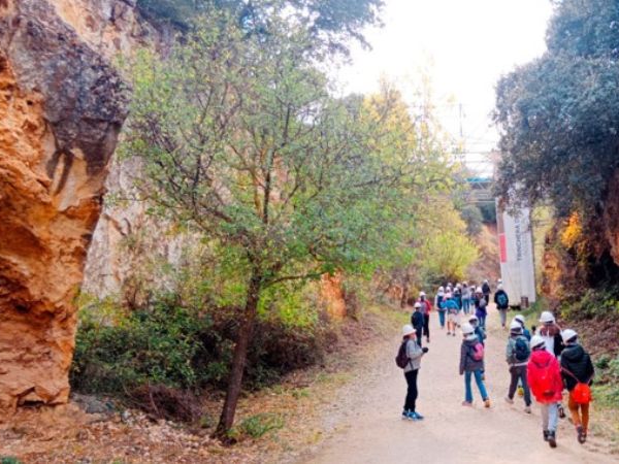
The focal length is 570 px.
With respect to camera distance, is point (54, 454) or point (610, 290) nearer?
point (54, 454)

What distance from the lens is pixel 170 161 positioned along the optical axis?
860 centimetres

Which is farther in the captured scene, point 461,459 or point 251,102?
point 251,102

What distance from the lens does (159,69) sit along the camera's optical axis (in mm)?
8965

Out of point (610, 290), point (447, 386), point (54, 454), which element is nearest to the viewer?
point (54, 454)

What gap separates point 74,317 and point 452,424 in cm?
624

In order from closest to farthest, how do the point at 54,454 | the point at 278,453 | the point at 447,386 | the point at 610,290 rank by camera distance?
the point at 54,454, the point at 278,453, the point at 447,386, the point at 610,290

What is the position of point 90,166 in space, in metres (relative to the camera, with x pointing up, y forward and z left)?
(0.99, 8.69, 3.31)

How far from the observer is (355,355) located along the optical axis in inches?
702

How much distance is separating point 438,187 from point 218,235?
421 cm

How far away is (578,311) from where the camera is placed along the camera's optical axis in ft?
59.1

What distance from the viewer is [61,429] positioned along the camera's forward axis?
8.10 m

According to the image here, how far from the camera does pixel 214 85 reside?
897 cm

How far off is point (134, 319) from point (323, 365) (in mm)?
5900

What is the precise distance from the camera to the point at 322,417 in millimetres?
10850

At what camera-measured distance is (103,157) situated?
8.79 meters

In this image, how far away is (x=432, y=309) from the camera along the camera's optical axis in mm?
36539

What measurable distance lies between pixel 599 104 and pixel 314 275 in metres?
8.11

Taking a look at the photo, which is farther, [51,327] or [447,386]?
[447,386]

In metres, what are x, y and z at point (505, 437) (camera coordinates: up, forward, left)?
(-3.03, 8.28, -2.88)

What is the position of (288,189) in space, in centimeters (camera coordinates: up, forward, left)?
(72, 956, 35)

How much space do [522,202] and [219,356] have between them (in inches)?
413

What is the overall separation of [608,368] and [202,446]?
29.0 feet
